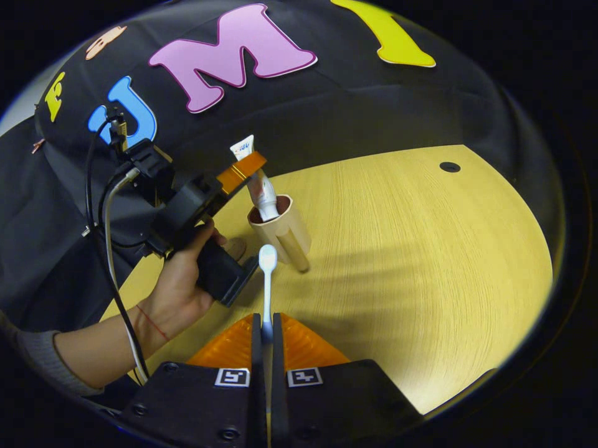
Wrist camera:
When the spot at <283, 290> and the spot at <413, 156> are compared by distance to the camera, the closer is the spot at <283, 290>.
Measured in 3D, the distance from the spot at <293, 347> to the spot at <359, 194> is 35.8 centimeters.
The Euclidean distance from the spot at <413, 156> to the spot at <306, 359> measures 52.0 centimeters.
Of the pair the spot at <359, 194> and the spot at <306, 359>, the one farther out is the spot at <359, 194>.
